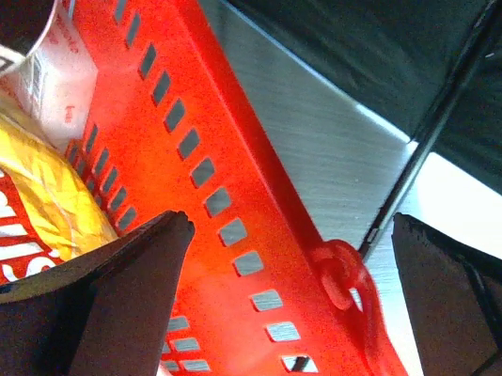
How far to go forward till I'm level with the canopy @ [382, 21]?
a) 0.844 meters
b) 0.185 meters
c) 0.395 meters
c

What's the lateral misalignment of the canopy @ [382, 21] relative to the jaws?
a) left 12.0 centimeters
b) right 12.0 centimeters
b

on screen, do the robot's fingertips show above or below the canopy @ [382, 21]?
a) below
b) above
a

